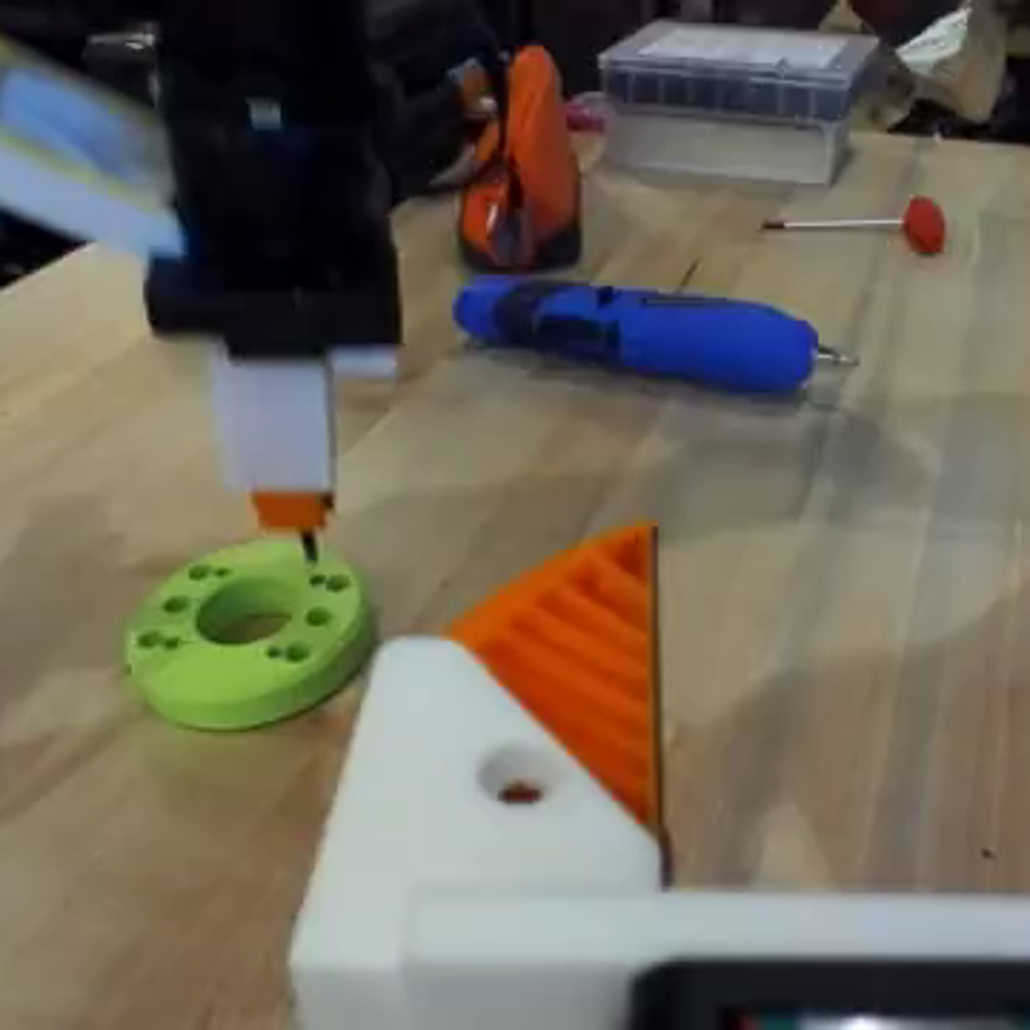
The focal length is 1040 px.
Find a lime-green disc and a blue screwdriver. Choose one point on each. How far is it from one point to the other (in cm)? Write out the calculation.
Lime-green disc: pixel (247, 642), depth ≈ 40.9 cm
Blue screwdriver: pixel (731, 344), depth ≈ 53.6 cm
Gap across the image ≈ 24.3 cm
Depth gap = 53.6 - 40.9 = 12.7 cm
Distance = sqrt(gap across the image^2 + depth gap^2) = sqrt(24.3^2 + 12.7^2) = 27.4 cm
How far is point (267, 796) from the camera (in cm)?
35.2
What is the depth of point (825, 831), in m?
0.340
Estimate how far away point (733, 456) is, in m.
0.514
